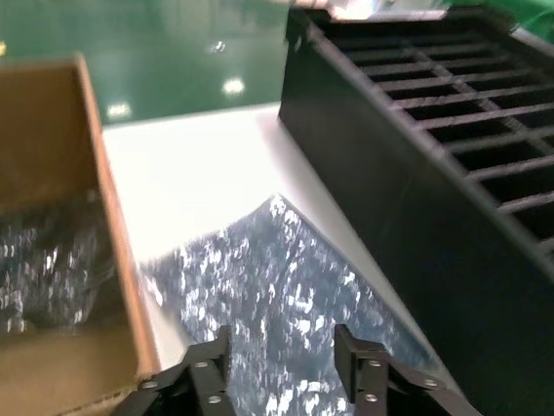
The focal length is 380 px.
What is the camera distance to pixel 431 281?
326 millimetres

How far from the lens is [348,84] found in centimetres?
37.6

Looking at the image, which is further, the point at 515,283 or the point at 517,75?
the point at 517,75

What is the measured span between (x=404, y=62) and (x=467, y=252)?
293 millimetres

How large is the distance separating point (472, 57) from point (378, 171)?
0.908 feet

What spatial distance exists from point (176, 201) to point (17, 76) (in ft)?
0.61

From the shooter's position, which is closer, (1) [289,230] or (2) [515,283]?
(2) [515,283]

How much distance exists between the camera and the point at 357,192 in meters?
0.41

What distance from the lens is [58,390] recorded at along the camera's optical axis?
0.28 meters

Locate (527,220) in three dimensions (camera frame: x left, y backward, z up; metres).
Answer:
(-0.191, -0.293, -0.009)

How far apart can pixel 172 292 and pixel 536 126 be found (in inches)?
16.12

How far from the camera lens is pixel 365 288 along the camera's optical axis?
0.37 m

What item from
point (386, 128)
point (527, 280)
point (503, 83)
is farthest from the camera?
point (503, 83)

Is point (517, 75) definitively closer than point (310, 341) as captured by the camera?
No

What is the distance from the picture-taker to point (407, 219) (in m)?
0.34

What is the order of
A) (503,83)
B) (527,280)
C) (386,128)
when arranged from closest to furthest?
(527,280), (386,128), (503,83)

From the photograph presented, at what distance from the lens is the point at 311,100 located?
456mm

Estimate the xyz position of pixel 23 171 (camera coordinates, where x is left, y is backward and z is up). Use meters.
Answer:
(0.236, -0.349, 0.034)

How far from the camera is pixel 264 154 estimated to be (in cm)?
50.6

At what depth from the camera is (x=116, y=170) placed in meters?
0.45

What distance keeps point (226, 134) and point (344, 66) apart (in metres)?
0.20

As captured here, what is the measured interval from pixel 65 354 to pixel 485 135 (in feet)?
1.41

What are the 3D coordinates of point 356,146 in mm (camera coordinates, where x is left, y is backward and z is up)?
(-81, -388, 62)
